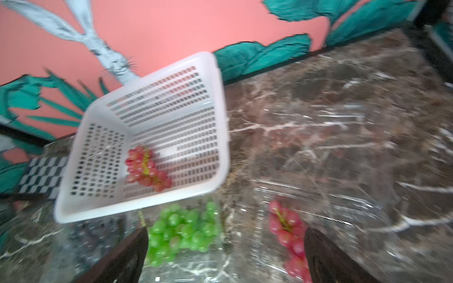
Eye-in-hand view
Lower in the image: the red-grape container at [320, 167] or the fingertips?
the fingertips

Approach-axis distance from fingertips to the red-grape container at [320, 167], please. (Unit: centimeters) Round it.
16

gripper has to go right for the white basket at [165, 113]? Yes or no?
no

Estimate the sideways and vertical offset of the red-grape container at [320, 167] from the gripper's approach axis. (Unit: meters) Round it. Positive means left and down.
[-0.16, 0.06]

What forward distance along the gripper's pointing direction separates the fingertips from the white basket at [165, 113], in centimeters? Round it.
34

